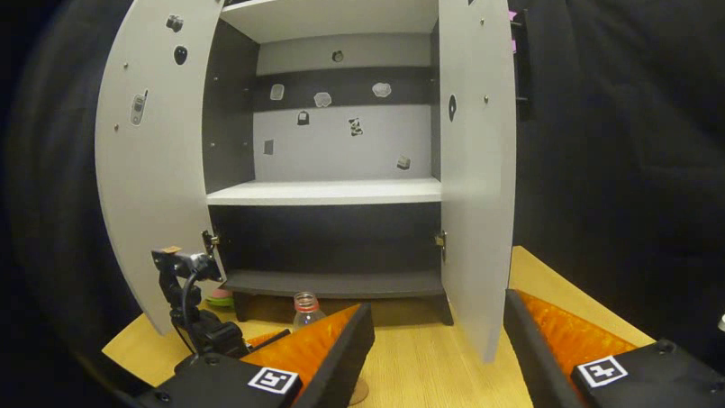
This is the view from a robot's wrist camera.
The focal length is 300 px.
Where along the depth axis is the spot at x=452, y=49, counting from the camera?
A. 341 mm B. 170 mm C. 85 mm D. 42 mm
A

Work out how far the bottle at x=305, y=309 is from the camera's viewpoint.
A. 359 mm B. 109 mm C. 198 mm
A

What distance separates the spot at x=500, y=167 from the camera?
A. 220 mm B. 109 mm
A

How much distance separates the camera from the spot at x=223, y=89?
A. 337 mm B. 553 mm
B

